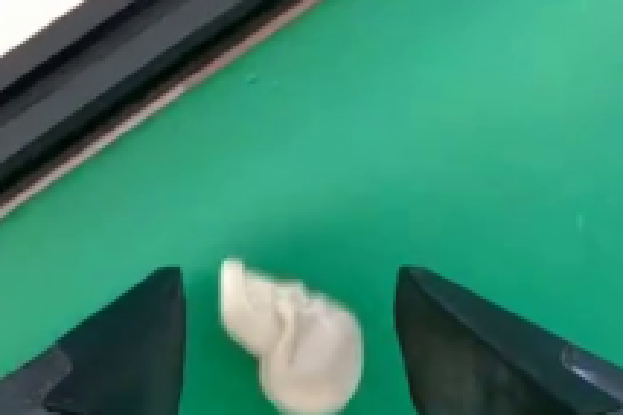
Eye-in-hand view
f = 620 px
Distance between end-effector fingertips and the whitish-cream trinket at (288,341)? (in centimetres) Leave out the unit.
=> 1.3
